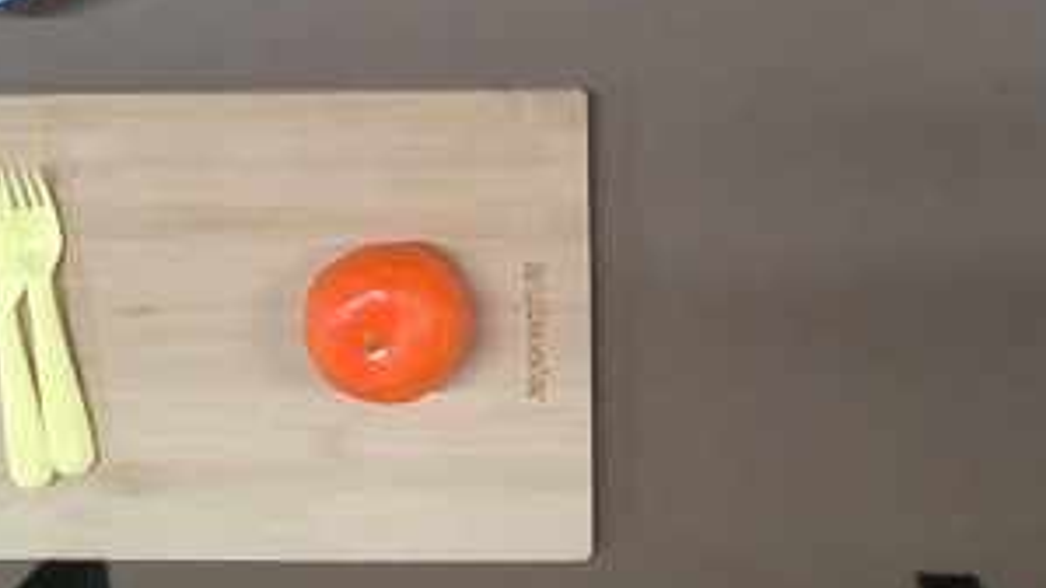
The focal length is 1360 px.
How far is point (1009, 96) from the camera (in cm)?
66.6
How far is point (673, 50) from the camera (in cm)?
66.4
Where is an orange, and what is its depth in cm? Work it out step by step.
Position in the image: (390, 306)
Endpoints: (306, 322), (470, 322)
Span in pixels = 470 - 306 = 164 px
Physical span ≈ 7.5 cm
Distance = focal length · physical span / span in pixels = 1360 · 7.5 / 164 = 62.2 cm
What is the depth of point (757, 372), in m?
0.686
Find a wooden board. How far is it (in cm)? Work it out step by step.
Position in the image: (211, 201)
Endpoints: (250, 96), (250, 558)
Span in pixels = 558 - 96 = 462 px
Physical span ≈ 23.6 cm
Distance = focal length · physical span / span in pixels = 1360 · 23.6 / 462 = 69.5 cm
